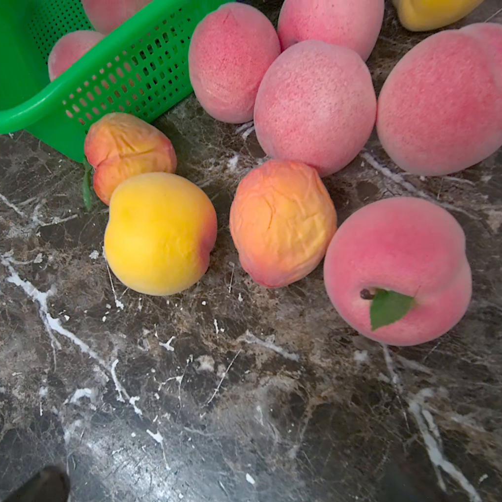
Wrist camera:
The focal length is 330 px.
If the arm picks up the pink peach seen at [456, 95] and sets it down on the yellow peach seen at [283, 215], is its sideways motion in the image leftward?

yes

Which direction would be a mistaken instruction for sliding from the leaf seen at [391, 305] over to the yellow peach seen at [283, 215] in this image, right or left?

right

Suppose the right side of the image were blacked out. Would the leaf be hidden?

yes

